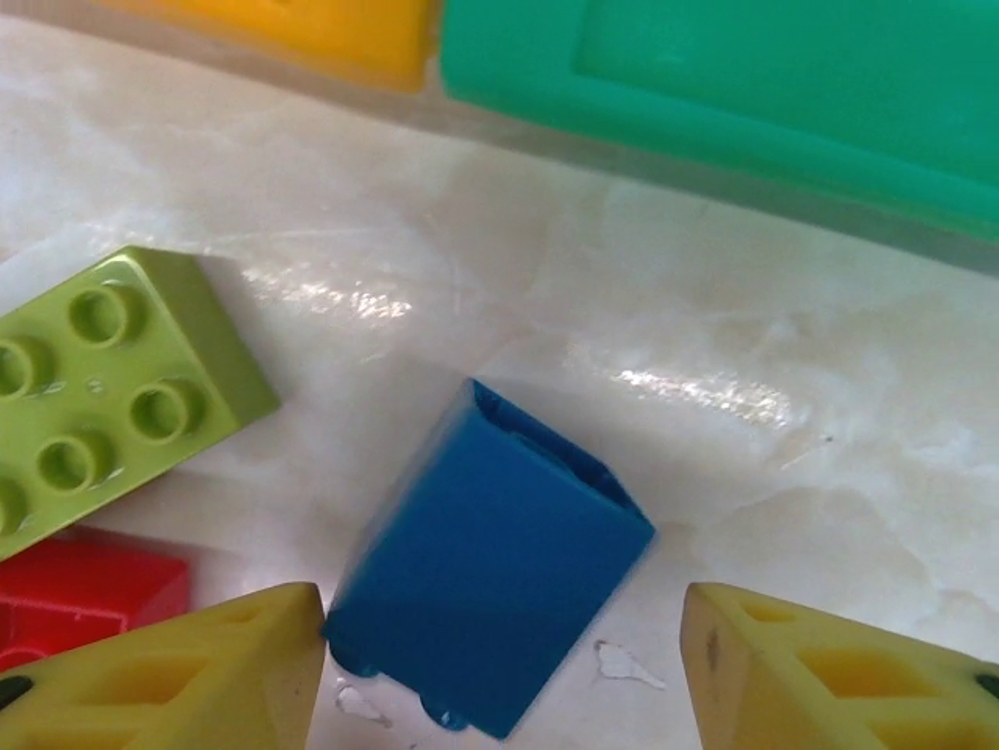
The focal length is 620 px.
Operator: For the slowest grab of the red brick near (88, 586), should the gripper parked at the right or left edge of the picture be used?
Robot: Right
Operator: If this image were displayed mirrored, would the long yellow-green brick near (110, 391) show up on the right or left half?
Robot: Right
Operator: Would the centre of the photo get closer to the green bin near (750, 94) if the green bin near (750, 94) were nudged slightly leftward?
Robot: Yes
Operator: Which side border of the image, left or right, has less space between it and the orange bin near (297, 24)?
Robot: Left
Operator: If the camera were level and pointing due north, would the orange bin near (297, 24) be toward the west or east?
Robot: West
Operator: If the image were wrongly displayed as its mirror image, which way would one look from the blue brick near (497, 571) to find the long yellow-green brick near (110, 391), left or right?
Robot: Right
